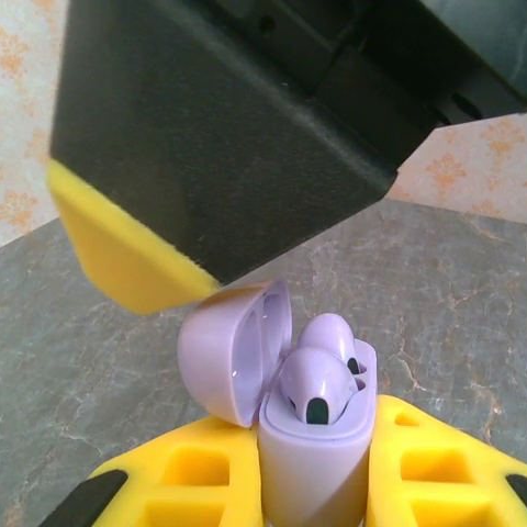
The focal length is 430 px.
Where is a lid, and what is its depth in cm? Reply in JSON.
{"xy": [232, 349], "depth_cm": 6.9}
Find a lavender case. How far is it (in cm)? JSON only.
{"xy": [309, 488], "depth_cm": 6.8}
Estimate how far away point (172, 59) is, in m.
0.063
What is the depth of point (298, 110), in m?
0.065
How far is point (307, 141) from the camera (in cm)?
6.6
